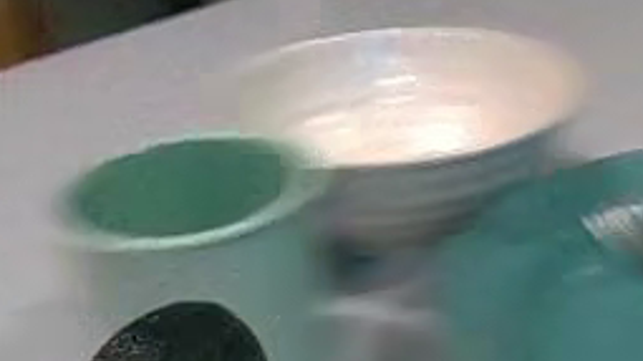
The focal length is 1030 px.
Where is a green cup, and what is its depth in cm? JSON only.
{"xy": [235, 248], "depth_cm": 29.1}
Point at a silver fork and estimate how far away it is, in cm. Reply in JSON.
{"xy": [639, 230], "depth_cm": 39.4}
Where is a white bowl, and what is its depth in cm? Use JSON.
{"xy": [427, 117], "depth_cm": 48.3}
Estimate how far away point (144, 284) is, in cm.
30.1
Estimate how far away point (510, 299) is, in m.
0.355
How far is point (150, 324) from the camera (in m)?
0.093
